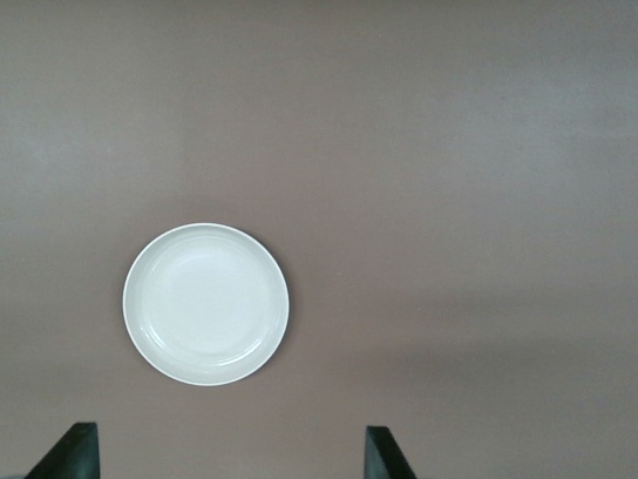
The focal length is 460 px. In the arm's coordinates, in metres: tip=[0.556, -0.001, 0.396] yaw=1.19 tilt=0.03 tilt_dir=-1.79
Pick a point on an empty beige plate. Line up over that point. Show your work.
Empty beige plate: pixel (205, 305)
Spot straight below the gripper: (263, 281)
Offset right in the picture: about -0.071 m
Offset up in the picture: about -0.030 m
Picture right, in the arm's axes = (cos(yaw), sin(yaw)) = (cos(1.19), sin(1.19)) = (0.372, 0.928)
Picture up, in the arm's axes = (-sin(yaw), cos(yaw)) = (-0.928, 0.372)
Move = offset right * picture right + offset up * picture up = -0.071 * (0.372, 0.928) + (-0.030) * (-0.928, 0.372) = (0.001, -0.077) m
Goal = tip + move = (0.556, -0.001) + (0.001, -0.077) = (0.557, -0.078) m
Length of the move = sqrt(0.001^2 + (-0.077)^2) = 0.077 m
Lined up already (within 0.02 m)? 0.077 >= 0.02, so no
